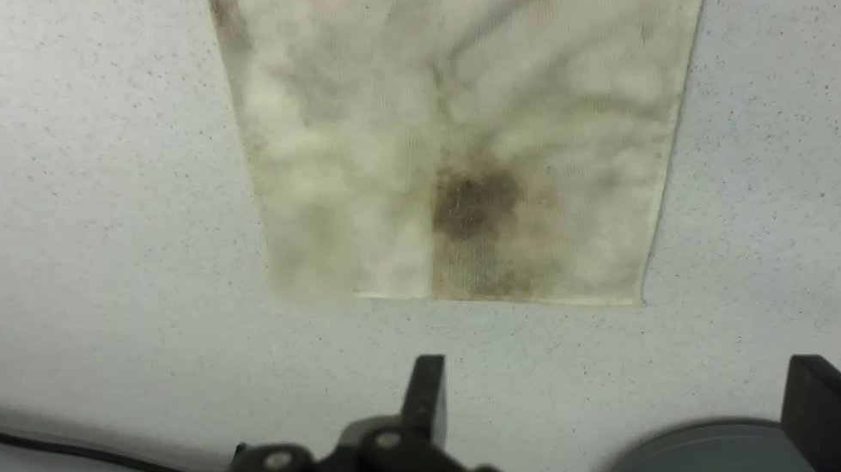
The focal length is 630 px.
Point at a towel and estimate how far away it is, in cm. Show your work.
Location: (471, 130)
Edge pixels: (241, 145), (673, 145)
Apparent span = 673 - 241 = 432 px
True span ≈ 29.5 cm
Distance = focal length · true span / apparent span = 630 · 29.5 / 432 = 43.0 cm
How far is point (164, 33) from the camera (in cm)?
39.8
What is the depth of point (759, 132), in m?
0.41
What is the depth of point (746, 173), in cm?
42.4
